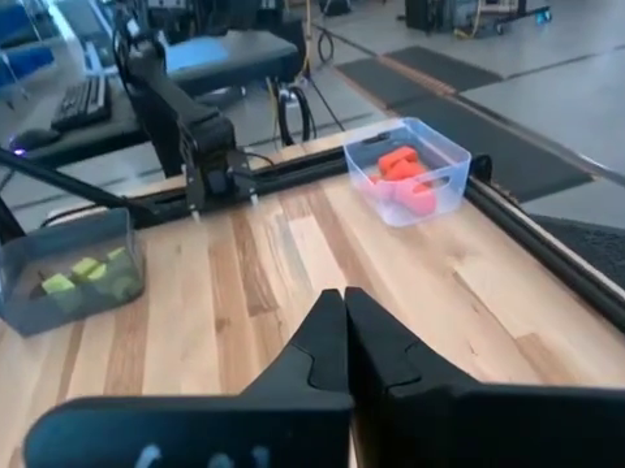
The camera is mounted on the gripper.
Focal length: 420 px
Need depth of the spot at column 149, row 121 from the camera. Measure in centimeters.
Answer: 99.3 cm
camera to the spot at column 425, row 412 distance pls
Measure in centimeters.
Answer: 5.1 cm
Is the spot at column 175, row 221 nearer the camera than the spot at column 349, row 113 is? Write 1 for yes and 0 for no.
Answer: 1
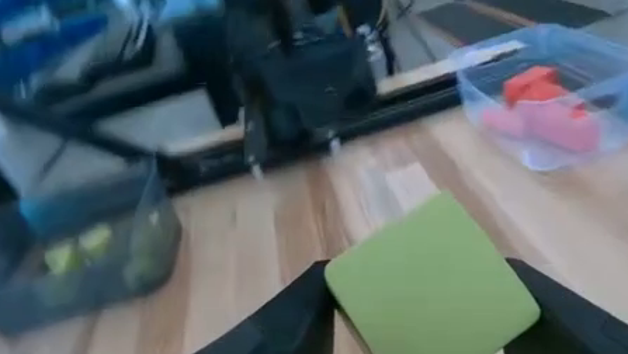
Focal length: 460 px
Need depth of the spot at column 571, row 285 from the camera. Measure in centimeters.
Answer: 32.2 cm
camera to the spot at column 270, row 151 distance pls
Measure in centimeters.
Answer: 60.7 cm
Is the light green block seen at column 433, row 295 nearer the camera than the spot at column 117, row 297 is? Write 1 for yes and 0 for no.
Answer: 1
